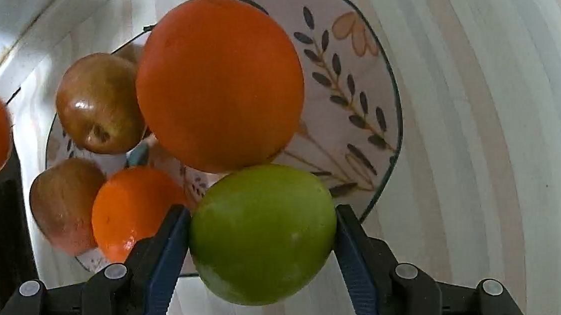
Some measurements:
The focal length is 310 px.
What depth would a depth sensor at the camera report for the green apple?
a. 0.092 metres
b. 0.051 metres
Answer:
a
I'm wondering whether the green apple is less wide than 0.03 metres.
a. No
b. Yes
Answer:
a
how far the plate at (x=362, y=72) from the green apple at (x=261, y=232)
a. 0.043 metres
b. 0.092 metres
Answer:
b
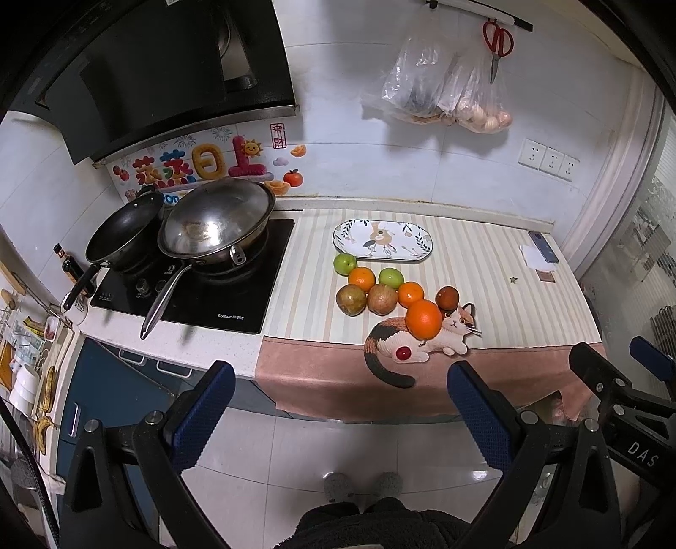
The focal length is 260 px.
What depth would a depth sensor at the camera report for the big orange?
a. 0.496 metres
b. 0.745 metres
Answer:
a
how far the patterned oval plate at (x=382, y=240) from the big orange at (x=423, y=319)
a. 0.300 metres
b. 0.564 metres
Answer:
a
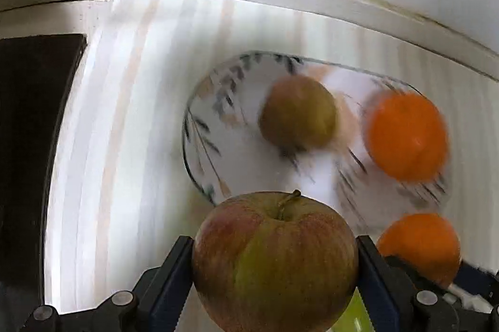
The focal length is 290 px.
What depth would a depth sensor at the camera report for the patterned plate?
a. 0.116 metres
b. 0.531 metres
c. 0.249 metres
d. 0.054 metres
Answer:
c
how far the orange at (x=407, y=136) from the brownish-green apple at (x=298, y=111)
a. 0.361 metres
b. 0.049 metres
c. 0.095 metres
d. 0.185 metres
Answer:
c
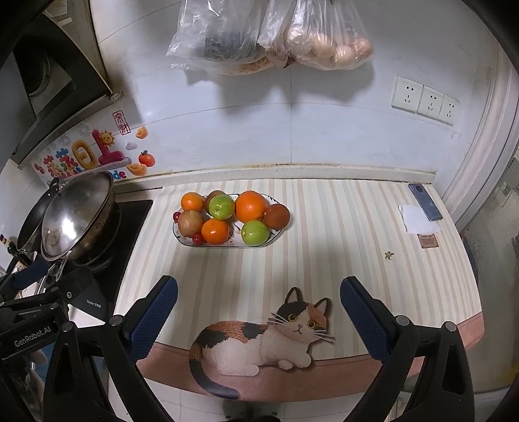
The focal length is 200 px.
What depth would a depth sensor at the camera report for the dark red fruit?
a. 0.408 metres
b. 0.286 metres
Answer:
a
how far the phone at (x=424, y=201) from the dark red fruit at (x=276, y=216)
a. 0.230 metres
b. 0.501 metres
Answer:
b
